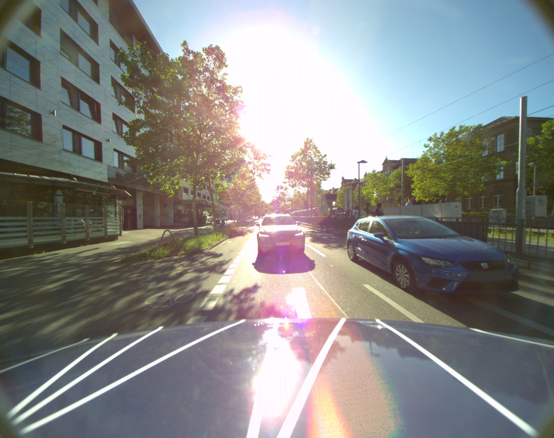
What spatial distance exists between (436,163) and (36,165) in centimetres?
4121

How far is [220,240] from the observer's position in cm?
1242

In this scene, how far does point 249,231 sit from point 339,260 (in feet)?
49.1

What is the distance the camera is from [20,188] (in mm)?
10090

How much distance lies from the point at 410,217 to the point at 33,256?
1532cm

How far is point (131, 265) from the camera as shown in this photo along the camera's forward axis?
22.1 ft

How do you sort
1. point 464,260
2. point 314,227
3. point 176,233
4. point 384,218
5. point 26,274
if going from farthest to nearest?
point 314,227
point 176,233
point 384,218
point 26,274
point 464,260

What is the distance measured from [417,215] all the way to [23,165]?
63.2 ft

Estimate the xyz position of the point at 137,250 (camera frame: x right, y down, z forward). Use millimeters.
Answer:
(-6929, 1419, 9584)

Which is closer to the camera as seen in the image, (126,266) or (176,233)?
(126,266)

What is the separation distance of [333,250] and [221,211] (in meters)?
54.3

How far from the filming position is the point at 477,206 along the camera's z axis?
35.6 meters

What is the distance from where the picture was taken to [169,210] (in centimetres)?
2976

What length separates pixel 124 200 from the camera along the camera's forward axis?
19.5 meters

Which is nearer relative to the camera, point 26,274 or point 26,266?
point 26,274

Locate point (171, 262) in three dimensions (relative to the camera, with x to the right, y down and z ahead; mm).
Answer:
(-4080, 1571, 7439)

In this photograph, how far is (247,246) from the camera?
1092cm

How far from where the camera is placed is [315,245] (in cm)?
1070

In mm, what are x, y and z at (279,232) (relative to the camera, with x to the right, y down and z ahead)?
(65, 470, 7815)

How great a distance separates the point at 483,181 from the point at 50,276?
143 feet

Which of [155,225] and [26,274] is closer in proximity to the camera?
[26,274]

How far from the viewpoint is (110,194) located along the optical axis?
48.6 feet

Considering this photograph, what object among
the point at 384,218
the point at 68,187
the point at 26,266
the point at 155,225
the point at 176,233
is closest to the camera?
the point at 26,266
